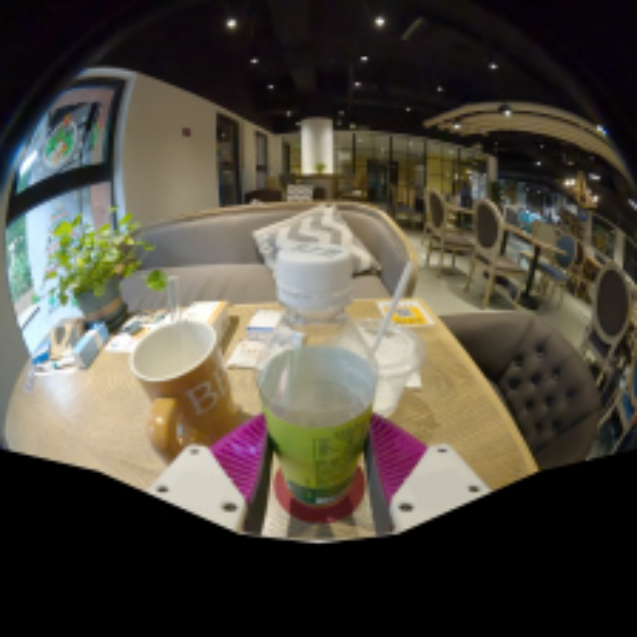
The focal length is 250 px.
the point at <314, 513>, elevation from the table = 0.0 cm
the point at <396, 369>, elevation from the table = 10.5 cm
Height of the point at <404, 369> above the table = 10.6 cm
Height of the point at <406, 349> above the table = 10.8 cm
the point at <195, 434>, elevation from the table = 6.1 cm
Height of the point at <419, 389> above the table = 0.0 cm
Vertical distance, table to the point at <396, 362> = 10.6 cm
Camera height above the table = 24.9 cm
